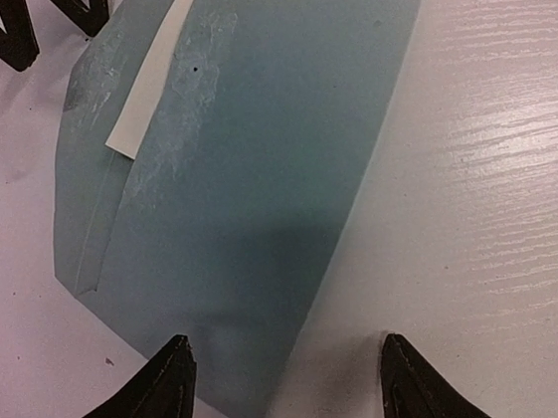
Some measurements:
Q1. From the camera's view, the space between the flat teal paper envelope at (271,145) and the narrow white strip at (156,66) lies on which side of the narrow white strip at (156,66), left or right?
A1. Right.

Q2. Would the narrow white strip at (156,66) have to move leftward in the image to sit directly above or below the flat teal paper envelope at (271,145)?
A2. No.

